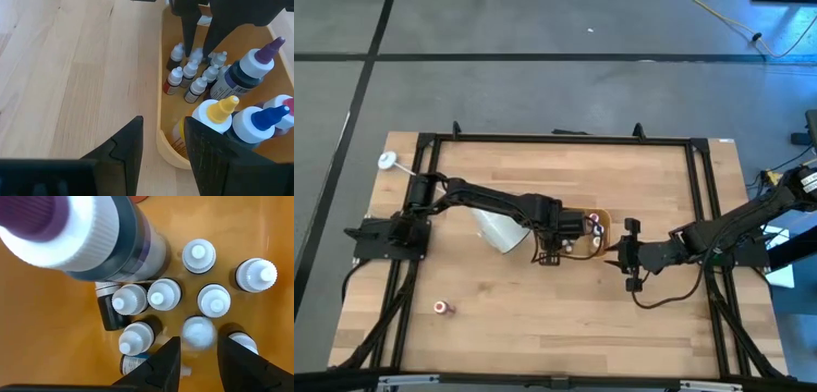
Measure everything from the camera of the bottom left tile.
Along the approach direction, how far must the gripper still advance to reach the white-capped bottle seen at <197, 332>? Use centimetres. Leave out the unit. 0.5
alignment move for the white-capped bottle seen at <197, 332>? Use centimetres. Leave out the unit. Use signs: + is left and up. (-0.3, 0.5)
